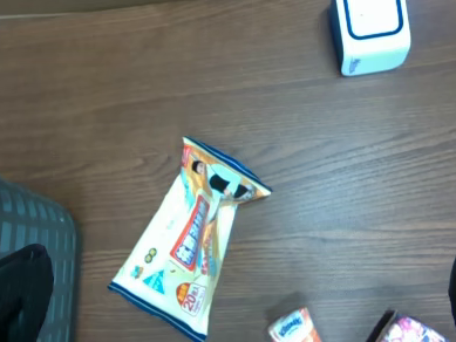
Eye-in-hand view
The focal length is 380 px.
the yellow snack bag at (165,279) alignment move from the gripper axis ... 4in to the left, then 12in down.
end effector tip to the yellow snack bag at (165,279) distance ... 16in.
